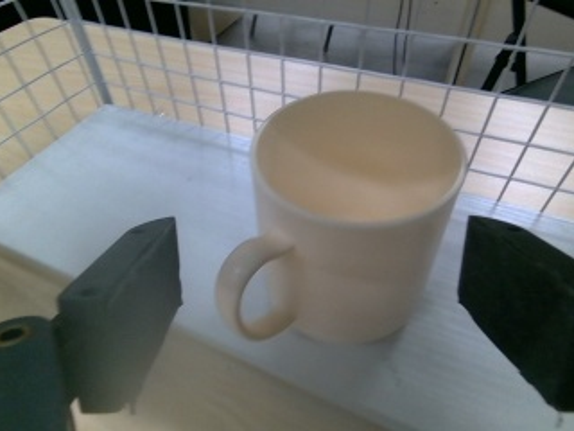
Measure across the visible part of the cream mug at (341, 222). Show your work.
Actual size: about 11.1 cm
Edges: (312, 336), (375, 94)
Apparent size = sqrt((375 - 312)^2 + (336 - 94)^2) = 250 px
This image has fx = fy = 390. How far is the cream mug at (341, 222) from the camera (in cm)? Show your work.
Distance from the camera = focal length * actual size / apparent size = 390 * 11.1 / 250 = 17.3 cm
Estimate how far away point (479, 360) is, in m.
0.18
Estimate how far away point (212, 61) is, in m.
0.43
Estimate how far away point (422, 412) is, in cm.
16.8
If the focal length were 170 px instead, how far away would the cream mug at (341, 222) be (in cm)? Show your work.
Distance from the camera = focal length * actual size / apparent size = 170 * 11.1 / 250 = 7.5 cm
